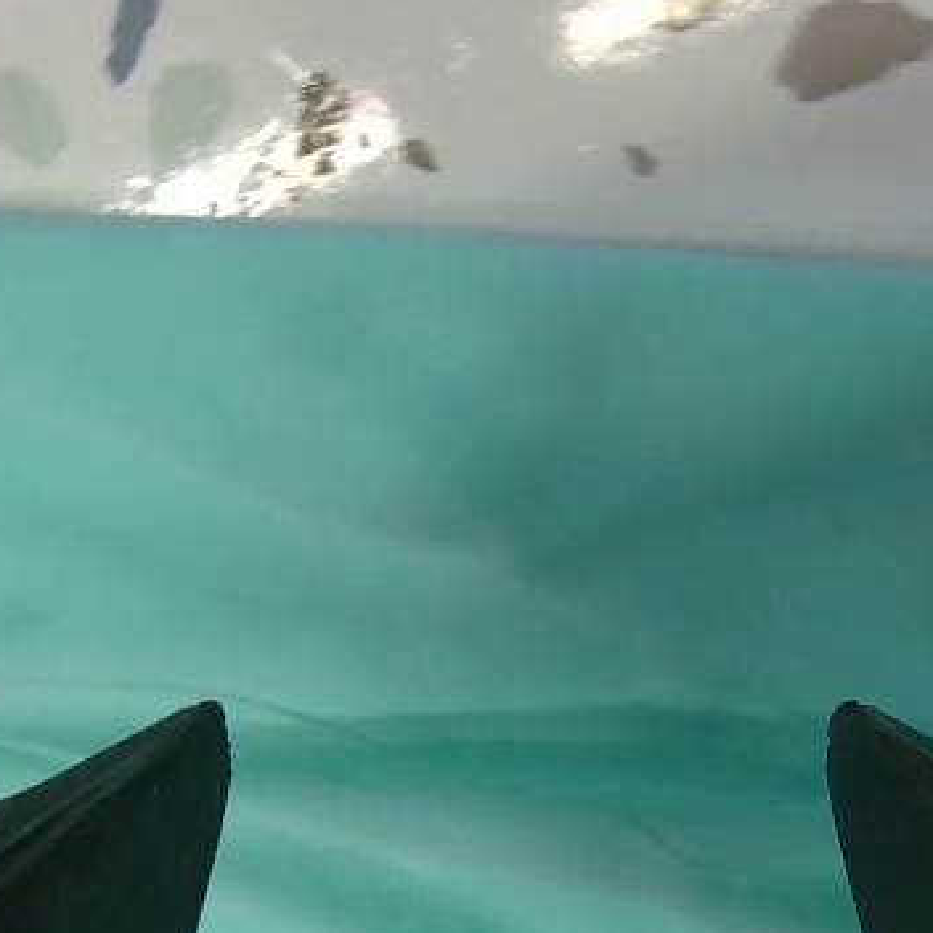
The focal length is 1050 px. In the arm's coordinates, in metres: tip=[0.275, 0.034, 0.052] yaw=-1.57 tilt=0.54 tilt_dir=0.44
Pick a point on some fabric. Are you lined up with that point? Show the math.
Fabric: at (528, 542)
Going straight down, the gripper lands at: (586, 619)
Offset right in the image ≈ -0.010 m
Offset up in the image ≈ 0.014 m
Image right, in the arm's axes = (cos(yaw), sin(yaw)) = (cos(-1.57), sin(-1.57)) = (0.001, -1.000)
Image up, in the arm's axes = (-sin(yaw), cos(yaw)) = (1.000, 0.001)
Move = offset right · image right + offset up · image up = -0.010 · (0.001, -1.000) + 0.014 · (1.000, 0.001) = (0.014, 0.010) m
Goal = tip + move = (0.275, 0.034) + (0.014, 0.010) = (0.289, 0.044) m
Length of the move = √(0.014² + 0.010²) = 0.017 m
Lined up (within 0.02 m)? 0.017 < 0.02, so yes
